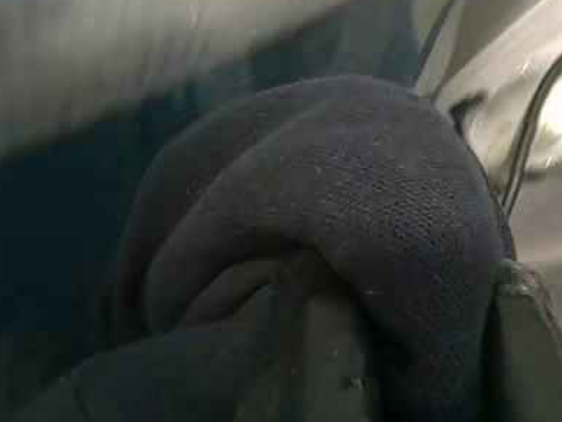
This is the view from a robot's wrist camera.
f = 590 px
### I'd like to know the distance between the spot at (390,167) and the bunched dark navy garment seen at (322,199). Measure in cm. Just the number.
1.0

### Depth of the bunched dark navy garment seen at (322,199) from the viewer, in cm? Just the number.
7.6

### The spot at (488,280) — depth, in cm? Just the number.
6.8

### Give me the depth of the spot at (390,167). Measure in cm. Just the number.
7.3

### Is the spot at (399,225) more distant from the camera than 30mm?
yes

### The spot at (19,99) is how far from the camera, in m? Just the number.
0.185

